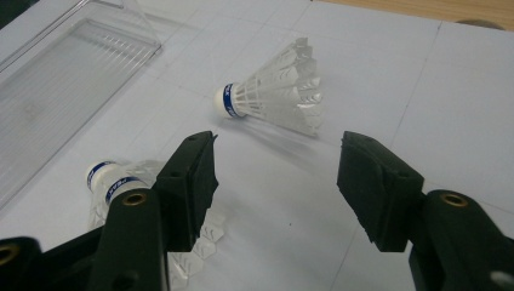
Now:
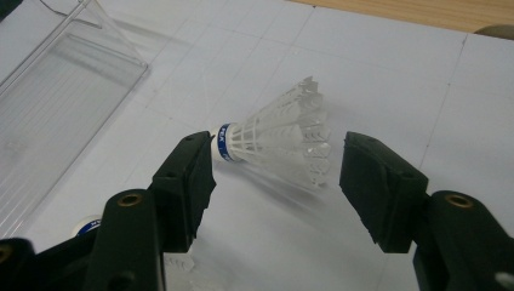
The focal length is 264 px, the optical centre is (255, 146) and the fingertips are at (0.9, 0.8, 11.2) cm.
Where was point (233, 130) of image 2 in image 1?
[236, 89]
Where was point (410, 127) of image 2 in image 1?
[392, 92]
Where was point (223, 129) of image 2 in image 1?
[229, 86]
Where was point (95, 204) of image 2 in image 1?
[106, 155]
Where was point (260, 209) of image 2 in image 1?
[259, 158]
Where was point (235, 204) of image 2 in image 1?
[238, 154]
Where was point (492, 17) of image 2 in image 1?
[465, 13]
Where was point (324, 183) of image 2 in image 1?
[316, 136]
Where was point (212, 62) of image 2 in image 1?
[220, 43]
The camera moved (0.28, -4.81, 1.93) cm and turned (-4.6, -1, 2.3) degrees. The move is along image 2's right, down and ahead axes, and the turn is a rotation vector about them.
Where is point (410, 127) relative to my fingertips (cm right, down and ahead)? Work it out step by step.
In image 1: (392, 92)
Lens distortion: small
With the camera's turn undone = (392, 92) rotated by (4.6, 1, -2.3) degrees = (398, 63)
Parallax in y = 63 - 127 = -64 px
Pixels from centre = 63 - 146 = -83 px
Depth = (focal length * move down - pixels from centre * move ahead) / parallax = (264 * (-4.81) - (-83) * 1.93) / (-64) = (-1269.84 - (-160.19)) / (-64) = -1109.65 / (-64) = 17.3 cm
Right of the camera = (x - centre x) * depth / focal length = (410 - 255) * 17.3 / 264 = 10.2 cm
Down from the camera = (y - centre y) * depth / focal length = (127 - 146) * 17.3 / 264 = -1.2 cm
Offset = (right, down, depth) - fingertips = (10.2, -1.2, 17.3) - (0.9, 0.8, 11.2) = (9.3, -2.0, 6.1) cm
Would the fingertips close on that exact spot? no
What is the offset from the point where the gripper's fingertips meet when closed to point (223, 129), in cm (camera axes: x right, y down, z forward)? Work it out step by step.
In image 1: (229, 86)
Lens distortion: small
With the camera's turn undone = (229, 86) rotated by (4.6, 1, -2.3) degrees = (230, 64)
Parallax in y = 64 - 129 = -65 px
Pixels from centre = 64 - 146 = -82 px
Depth = (focal length * move down - pixels from centre * move ahead) / parallax = (264 * (-4.81) - (-82) * 1.93) / (-65) = (-1269.84 - (-158.26)) / (-65) = -1111.58 / (-65) = 17.1 cm
Right of the camera = (x - centre x) * depth / focal length = (223 - 255) * 17.1 / 264 = -2.1 cm
Down from the camera = (y - centre y) * depth / focal length = (129 - 146) * 17.1 / 264 = -1.1 cm
Offset = (right, down, depth) - fingertips = (-2.1, -1.1, 17.1) - (0.9, 0.8, 11.2) = (-3.0, -1.9, 5.9) cm
Would the fingertips close on that exact spot? no
